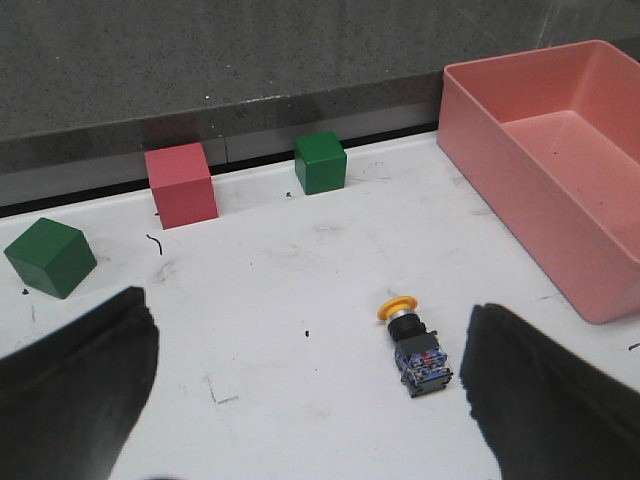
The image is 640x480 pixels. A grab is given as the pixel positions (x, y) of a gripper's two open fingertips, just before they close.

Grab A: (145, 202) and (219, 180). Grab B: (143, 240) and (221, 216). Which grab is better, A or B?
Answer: A

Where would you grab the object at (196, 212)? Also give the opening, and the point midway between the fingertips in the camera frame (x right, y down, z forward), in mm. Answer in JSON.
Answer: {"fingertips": [[143, 194], [220, 178]], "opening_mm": 81, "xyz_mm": [-149, -34, 529]}

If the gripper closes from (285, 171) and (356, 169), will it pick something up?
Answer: Yes

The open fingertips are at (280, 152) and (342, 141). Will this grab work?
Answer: No

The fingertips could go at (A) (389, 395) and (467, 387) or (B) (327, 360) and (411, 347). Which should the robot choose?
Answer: A

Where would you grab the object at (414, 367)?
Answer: [[380, 358], [443, 341]]

